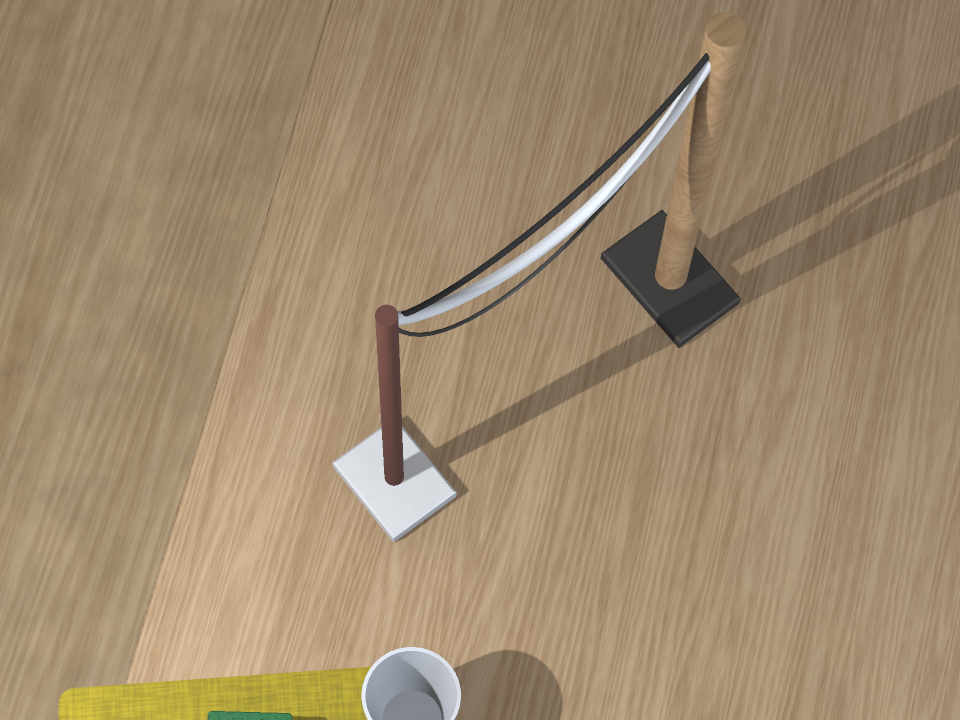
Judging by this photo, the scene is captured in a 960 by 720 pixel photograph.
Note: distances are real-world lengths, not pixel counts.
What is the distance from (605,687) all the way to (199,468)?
1.239 feet

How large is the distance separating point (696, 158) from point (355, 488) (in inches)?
15.78

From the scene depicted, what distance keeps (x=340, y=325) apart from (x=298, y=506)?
0.535ft

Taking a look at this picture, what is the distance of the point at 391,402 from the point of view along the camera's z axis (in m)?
1.83

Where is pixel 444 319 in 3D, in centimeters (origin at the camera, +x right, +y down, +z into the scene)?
(-3.0, -3.4, 208.1)

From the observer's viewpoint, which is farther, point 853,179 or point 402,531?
point 853,179

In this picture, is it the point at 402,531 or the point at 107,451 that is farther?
the point at 107,451

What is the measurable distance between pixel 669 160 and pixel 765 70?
0.12m

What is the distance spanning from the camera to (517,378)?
6.766 ft

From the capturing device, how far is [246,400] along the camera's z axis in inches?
80.75

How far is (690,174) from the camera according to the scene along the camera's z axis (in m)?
1.88

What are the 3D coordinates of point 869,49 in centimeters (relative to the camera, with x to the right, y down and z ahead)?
(34.5, -27.5, 218.3)

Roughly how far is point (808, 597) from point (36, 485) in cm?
116.2

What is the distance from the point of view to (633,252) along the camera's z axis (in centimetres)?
209.0

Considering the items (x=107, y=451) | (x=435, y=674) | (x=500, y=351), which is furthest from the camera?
(x=107, y=451)

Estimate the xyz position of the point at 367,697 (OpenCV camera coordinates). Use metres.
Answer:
(-0.086, 0.257, 1.883)

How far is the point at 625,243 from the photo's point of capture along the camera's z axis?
2.09 meters

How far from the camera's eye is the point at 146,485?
2.86m

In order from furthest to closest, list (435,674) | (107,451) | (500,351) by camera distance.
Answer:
(107,451) → (500,351) → (435,674)

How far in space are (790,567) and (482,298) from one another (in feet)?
1.13

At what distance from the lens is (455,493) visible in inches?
79.22

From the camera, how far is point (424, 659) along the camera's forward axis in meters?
1.90
